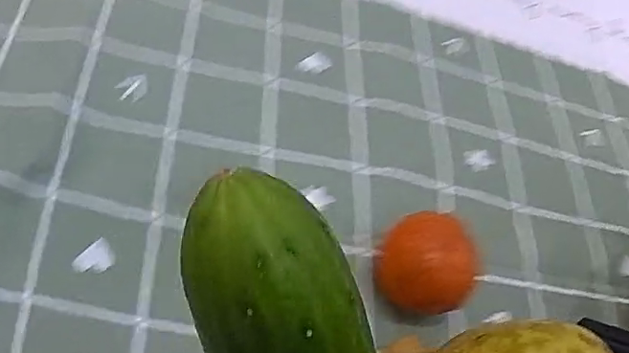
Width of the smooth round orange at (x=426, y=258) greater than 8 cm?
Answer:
Nope.
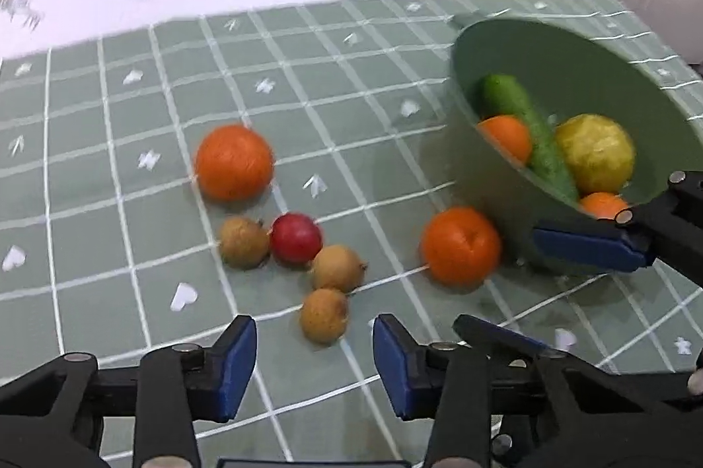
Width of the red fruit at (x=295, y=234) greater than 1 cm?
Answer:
Yep.
